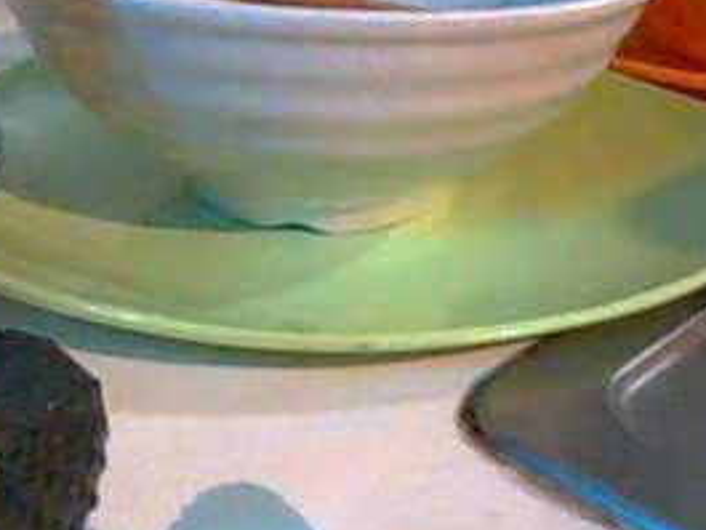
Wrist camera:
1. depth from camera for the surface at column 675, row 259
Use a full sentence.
The distance between the camera and the surface at column 675, row 259 comes out to 237 mm.
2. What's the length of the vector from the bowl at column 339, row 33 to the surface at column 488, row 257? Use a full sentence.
Measured point to point, the bowl at column 339, row 33 and the surface at column 488, row 257 are 74 mm apart.
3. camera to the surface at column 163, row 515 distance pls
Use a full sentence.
Looking through the camera, the surface at column 163, row 515 is about 180 mm away.
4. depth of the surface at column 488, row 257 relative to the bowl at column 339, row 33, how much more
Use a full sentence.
The difference in camera distance, the surface at column 488, row 257 minus the bowl at column 339, row 33, is 54 mm.
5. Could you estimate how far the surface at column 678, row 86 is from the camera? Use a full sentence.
The surface at column 678, row 86 sits 368 mm from the camera.
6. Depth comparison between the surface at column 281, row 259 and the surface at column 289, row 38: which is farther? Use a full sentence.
In terms of distance to the camera, between the surface at column 281, row 259 and the surface at column 289, row 38 the larger belongs to the surface at column 281, row 259.
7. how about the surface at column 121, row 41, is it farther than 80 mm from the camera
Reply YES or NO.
YES.
